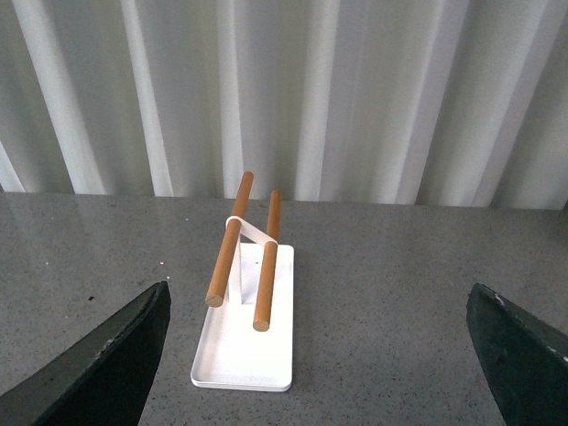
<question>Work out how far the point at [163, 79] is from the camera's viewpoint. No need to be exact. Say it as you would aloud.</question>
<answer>six hundred two millimetres</answer>
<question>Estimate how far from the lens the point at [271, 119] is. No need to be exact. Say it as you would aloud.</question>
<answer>six hundred fifty-three millimetres</answer>
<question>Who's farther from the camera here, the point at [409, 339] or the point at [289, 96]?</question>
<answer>the point at [289, 96]</answer>
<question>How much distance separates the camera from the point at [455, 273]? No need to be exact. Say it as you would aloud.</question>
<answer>five hundred fifty-seven millimetres</answer>
